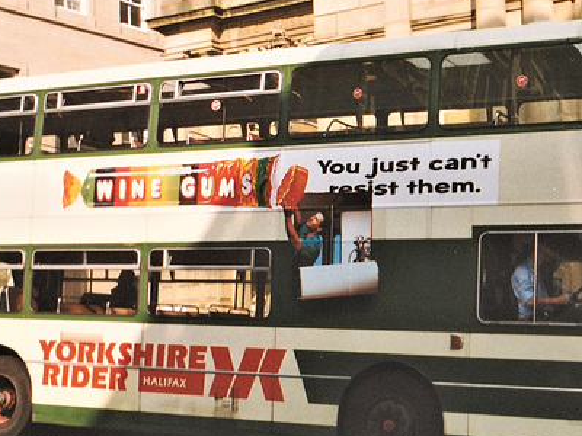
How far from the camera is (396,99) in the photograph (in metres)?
10.7

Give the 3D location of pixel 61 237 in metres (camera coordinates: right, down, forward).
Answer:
(-2.65, 0.23, 12.31)

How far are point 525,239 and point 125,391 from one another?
15.7 feet

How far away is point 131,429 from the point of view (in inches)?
465

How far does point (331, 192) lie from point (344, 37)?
362 inches

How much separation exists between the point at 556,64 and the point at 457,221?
173 centimetres

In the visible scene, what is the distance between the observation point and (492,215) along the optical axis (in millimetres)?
10098

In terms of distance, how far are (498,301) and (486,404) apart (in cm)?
97

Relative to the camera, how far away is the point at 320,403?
10766 millimetres

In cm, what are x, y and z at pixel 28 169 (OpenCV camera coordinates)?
(-310, -57, 1257)

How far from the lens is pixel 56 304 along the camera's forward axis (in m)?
12.4

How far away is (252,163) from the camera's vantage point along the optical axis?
11.2m

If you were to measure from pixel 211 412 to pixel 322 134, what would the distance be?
3172mm

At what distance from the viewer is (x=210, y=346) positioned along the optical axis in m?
11.4

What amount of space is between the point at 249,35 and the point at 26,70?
34.7 feet

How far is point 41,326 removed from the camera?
1246cm

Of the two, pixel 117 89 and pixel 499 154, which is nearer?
pixel 499 154

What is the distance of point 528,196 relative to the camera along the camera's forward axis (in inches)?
392

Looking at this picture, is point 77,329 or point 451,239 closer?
point 451,239

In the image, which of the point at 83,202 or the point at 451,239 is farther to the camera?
the point at 83,202

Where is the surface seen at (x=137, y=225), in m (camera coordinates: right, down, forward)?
(-1.71, 0.09, 11.91)
